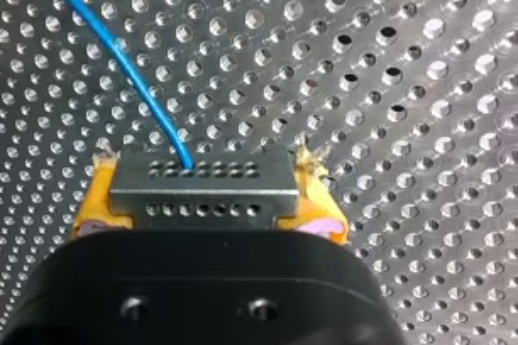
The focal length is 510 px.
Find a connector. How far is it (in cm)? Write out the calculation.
Position in the image: (200, 203)
Opposite edges: (110, 196), (294, 186)
Apparent size = √((294 − 110)² + (196 − 186)²) = 184 px
Physical size ≈ 4.3 cm
Distance from the camera = focal length × physical size ÷ apparent size = 510 × 4.3 ÷ 184 = 11.9 cm
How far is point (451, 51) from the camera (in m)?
0.229
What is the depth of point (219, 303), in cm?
7.5
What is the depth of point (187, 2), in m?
0.260
